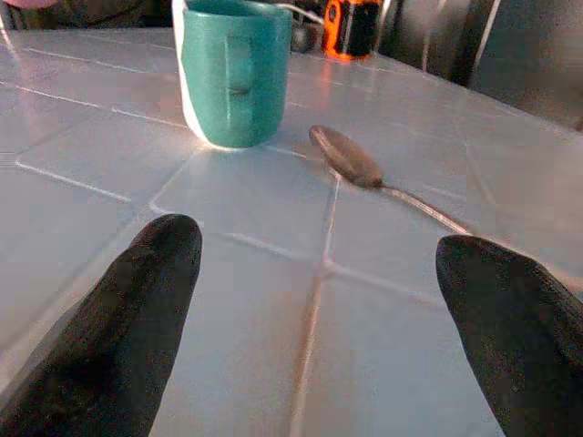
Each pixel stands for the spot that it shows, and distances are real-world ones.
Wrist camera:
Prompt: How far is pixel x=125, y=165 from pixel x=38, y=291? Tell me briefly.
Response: Just about 11.4 centimetres.

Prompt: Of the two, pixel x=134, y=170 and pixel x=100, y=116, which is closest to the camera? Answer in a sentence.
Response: Pixel x=134, y=170 is closer.

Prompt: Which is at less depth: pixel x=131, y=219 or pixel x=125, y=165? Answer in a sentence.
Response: Pixel x=131, y=219 is nearer.

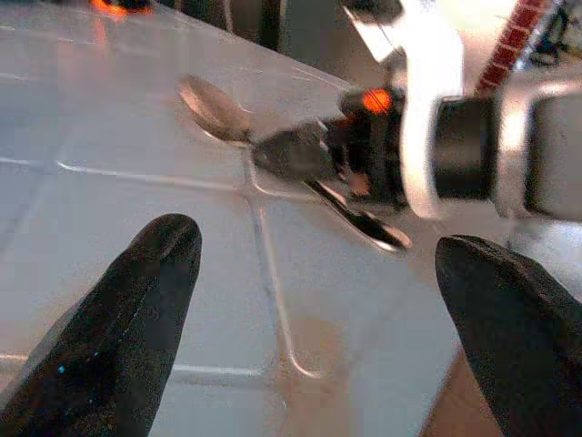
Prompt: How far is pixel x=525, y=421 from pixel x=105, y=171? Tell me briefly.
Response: Just about 21.0 centimetres.

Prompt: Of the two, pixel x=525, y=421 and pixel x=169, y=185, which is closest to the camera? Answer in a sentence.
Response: Pixel x=525, y=421 is closer.

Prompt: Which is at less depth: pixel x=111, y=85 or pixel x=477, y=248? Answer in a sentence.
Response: Pixel x=477, y=248 is nearer.

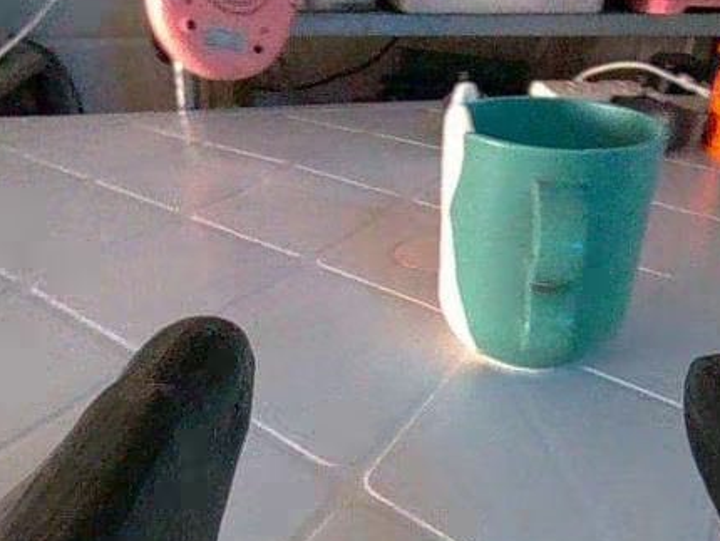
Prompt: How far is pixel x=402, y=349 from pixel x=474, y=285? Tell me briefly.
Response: Just about 5.0 centimetres.

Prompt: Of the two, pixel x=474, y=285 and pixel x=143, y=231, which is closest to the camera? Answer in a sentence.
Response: Pixel x=474, y=285 is closer.

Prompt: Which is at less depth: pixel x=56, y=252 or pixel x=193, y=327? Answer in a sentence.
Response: Pixel x=193, y=327 is nearer.

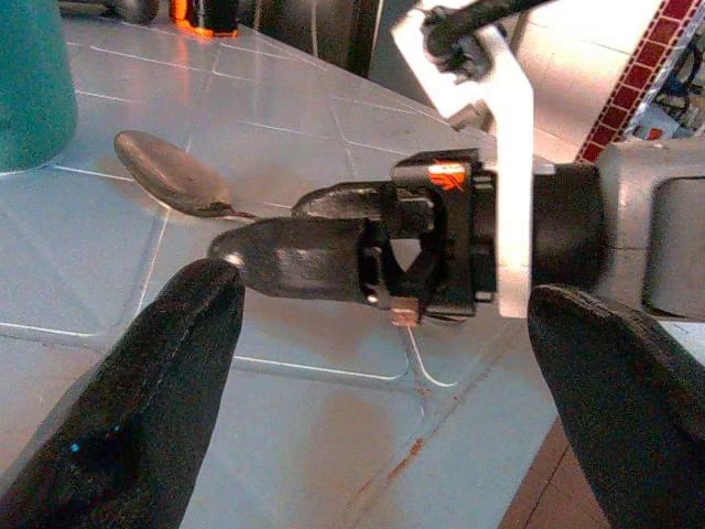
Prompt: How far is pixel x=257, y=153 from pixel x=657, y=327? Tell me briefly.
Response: Just about 25.9 centimetres.

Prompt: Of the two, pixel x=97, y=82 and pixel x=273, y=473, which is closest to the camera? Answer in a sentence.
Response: Pixel x=273, y=473 is closer.

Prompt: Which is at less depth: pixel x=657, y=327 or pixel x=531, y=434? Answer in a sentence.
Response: Pixel x=657, y=327 is nearer.

